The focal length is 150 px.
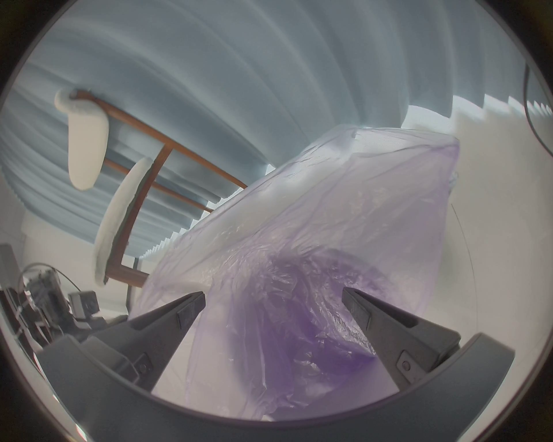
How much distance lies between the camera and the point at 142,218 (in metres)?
0.79

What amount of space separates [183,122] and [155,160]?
0.14 m

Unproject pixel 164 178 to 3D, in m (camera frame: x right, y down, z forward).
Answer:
(-0.495, -0.193, 0.556)

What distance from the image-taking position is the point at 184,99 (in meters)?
0.32

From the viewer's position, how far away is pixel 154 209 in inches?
27.10

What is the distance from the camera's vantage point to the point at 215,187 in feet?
2.13

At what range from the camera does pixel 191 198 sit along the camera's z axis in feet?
2.31

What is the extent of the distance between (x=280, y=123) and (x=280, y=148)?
0.256 ft

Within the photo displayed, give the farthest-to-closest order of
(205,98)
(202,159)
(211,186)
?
1. (211,186)
2. (202,159)
3. (205,98)

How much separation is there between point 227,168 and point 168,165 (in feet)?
0.88

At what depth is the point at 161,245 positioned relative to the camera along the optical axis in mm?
1219

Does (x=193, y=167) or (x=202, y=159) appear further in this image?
(x=193, y=167)

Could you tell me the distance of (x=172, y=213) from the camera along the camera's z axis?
2.490ft

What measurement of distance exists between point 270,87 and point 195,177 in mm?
466

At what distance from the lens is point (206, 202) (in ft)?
2.48

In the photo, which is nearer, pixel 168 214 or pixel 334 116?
pixel 334 116

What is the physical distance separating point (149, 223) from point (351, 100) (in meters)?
1.29

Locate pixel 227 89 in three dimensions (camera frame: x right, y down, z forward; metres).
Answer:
(-0.113, -0.315, 0.269)

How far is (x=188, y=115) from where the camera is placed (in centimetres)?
34.5

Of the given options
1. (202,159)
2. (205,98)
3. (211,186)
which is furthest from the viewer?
(211,186)

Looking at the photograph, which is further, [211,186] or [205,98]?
[211,186]

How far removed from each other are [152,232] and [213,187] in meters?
0.83

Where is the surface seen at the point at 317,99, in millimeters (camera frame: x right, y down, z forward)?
(92, -266, 257)
